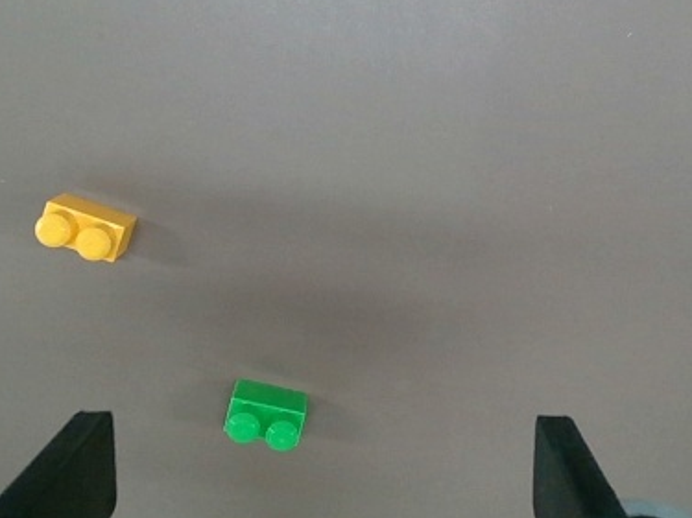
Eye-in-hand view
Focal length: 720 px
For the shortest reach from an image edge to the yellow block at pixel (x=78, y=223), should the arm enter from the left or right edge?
left

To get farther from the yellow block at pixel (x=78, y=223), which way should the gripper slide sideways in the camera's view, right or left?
right

